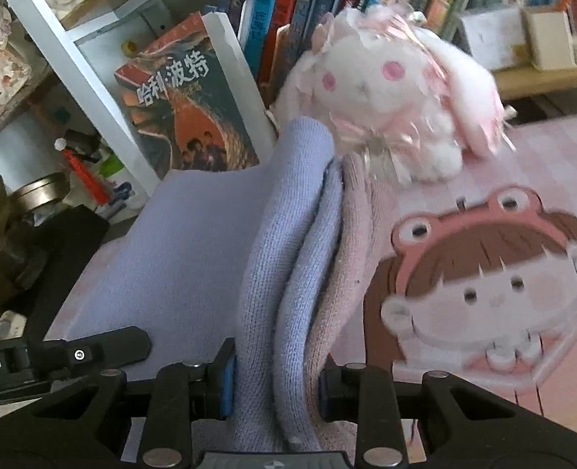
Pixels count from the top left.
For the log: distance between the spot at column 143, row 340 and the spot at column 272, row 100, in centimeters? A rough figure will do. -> Close to 36 cm.
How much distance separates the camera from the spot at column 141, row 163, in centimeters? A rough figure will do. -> Roughly 48 cm.
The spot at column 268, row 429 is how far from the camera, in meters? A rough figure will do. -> About 0.10 m from the camera.
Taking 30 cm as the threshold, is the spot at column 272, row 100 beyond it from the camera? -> yes
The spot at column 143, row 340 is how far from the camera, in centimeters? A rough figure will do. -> Roughly 15 cm from the viewpoint.
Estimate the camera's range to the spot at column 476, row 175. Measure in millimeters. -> 327 mm or so.
